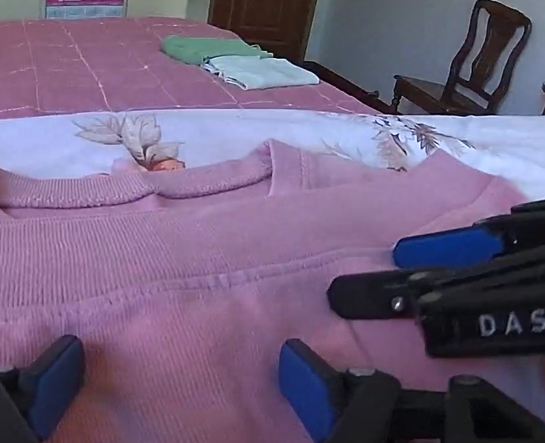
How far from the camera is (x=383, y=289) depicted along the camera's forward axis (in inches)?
6.99

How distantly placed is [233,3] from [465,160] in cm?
287.9

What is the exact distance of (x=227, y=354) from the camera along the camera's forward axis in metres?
0.155

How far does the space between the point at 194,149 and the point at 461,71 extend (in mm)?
2613

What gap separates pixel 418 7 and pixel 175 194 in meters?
2.882

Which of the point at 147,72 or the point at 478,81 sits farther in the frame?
the point at 478,81

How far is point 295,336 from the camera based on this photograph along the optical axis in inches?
6.73

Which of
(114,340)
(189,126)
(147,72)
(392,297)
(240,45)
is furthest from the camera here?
(240,45)

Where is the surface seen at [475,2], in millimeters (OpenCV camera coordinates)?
(1152, -1176, 2311)

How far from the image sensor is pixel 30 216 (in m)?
0.209

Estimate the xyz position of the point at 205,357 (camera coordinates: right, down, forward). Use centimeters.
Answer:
(-2.1, 4.4, 15.1)

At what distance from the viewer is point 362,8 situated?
9.964 feet

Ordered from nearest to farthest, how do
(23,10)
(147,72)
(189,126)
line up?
(189,126) < (147,72) < (23,10)

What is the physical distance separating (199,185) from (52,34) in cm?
143.0

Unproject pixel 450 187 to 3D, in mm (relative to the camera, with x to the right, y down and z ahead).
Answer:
(125, -24, 324)

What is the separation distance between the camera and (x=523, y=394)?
176 millimetres

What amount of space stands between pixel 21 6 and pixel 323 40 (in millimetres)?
2217

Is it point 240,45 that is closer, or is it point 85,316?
point 85,316

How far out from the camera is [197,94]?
1103 millimetres

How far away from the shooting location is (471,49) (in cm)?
239.7

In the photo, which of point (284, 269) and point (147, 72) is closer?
point (284, 269)

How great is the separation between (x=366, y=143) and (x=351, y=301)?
21.1cm

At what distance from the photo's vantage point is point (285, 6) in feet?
10.364
